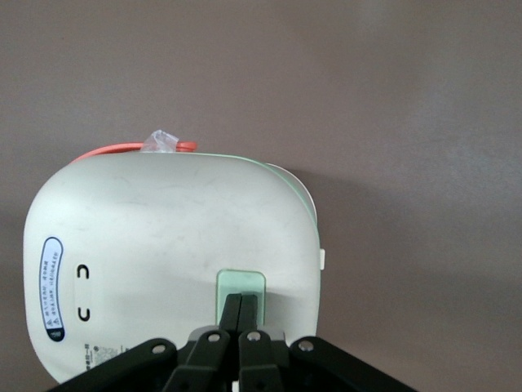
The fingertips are 0.193 m off the tabletop.
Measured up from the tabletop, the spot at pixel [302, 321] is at 0.179 m.
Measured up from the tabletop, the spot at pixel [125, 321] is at 0.187 m.
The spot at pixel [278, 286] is 0.184 m above the tabletop.
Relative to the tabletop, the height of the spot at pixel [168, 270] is 0.189 m.
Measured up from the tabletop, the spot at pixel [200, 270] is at 0.188 m.
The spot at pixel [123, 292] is 0.189 m above the tabletop.
